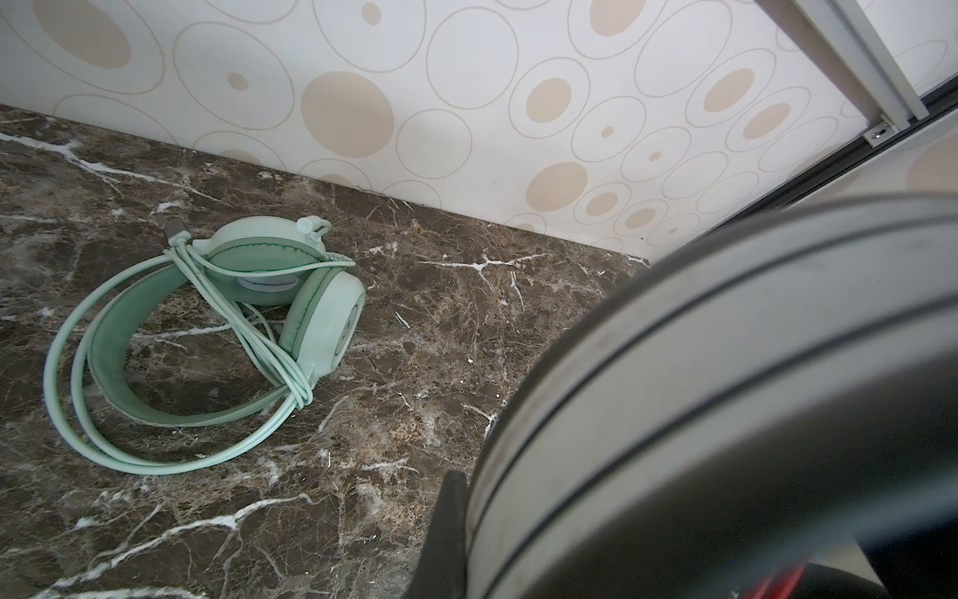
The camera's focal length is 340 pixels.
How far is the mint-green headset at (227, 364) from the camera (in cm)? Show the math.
Real size ≈ 17.5 cm
Opposite edges: (137, 264), (280, 424)
Size in the image = √((280 - 137)² + (424 - 264)²) = 215 px
Distance from the camera = focal length × real size / size in the image = 340 × 17.5 / 215 = 27.7 cm
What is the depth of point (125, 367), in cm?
28.6
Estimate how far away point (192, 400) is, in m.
0.30
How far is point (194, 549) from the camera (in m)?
0.26
